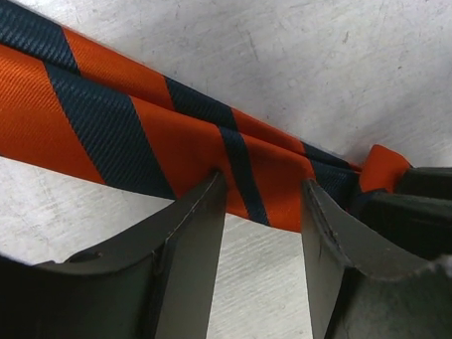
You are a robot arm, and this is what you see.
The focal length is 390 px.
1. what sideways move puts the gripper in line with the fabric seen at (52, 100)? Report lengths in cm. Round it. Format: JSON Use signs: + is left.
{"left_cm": 6}
